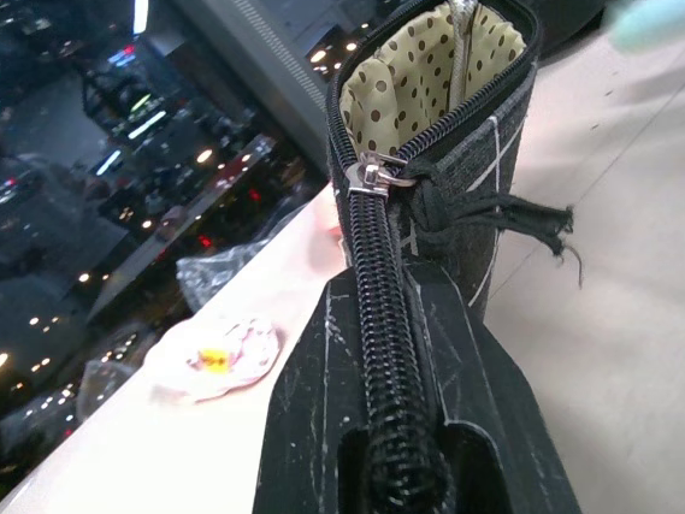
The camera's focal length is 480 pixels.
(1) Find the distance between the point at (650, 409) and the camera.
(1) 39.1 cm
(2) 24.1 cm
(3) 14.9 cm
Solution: 3
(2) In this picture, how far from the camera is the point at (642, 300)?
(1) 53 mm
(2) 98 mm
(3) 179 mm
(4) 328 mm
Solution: 3
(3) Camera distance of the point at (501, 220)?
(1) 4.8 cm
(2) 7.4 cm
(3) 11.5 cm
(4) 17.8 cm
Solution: 3
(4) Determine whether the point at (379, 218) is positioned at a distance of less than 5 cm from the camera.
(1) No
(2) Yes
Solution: 1
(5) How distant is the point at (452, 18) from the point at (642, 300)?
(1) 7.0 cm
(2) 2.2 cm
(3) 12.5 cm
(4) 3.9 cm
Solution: 3
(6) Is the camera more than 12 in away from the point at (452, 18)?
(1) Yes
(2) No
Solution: 2
